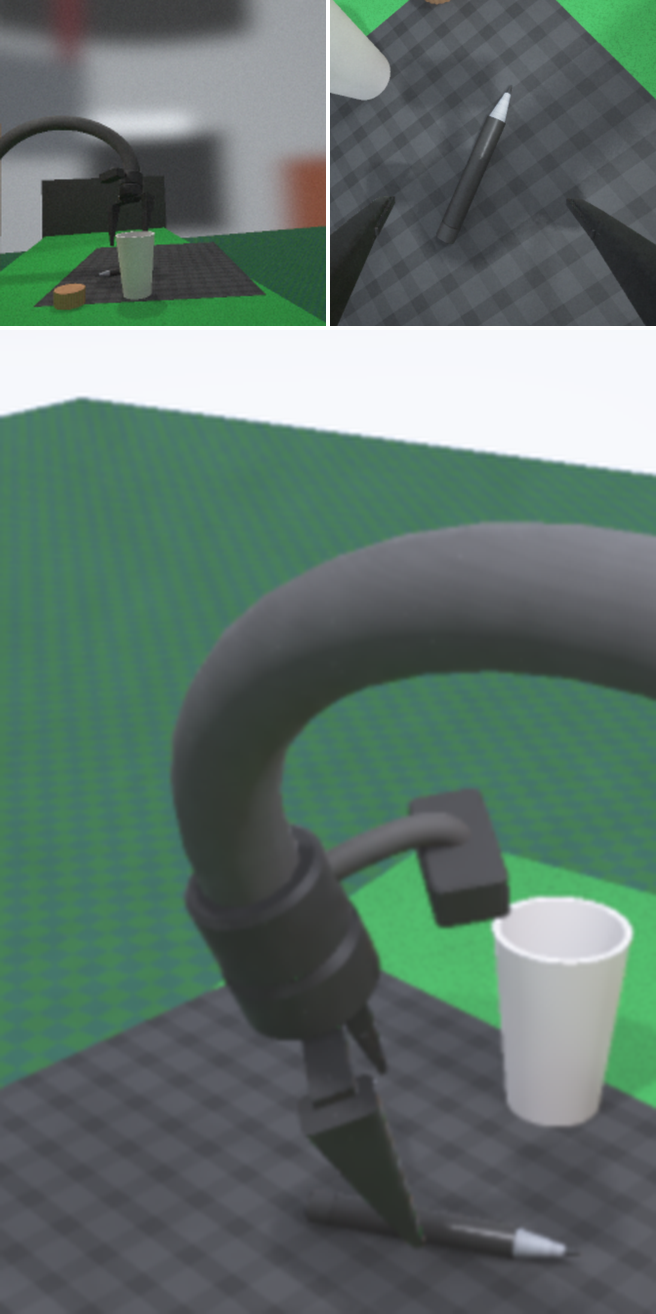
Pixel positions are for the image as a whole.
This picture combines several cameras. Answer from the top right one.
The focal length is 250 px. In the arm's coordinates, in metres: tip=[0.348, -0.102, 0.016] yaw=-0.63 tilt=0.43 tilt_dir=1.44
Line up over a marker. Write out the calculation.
Marker: pixel (474, 172)
Where the gripper would land: (491, 189)
Error right in the image ≈ -0.012 m
Error up in the image ≈ 0.015 m
Image right, in the arm's axes = (cos(yaw), sin(yaw)) = (cos(-0.63), sin(-0.63)) = (0.808, -0.589)
Image up, in the arm's axes = (-sin(yaw), cos(yaw)) = (0.589, 0.808)
Move = error right × image right + error up × image up = -0.012 × (0.808, -0.589) + 0.015 × (0.589, 0.808) = (-0.001, 0.019) m
New position = tip + move = (0.348, -0.102) + (-0.001, 0.019) = (0.347, -0.083) m
Distance to move = √((-0.001)² + 0.019²) = 0.019 m
Lined up before moving (within 0.02 m)? 0.019 < 0.02, so yes
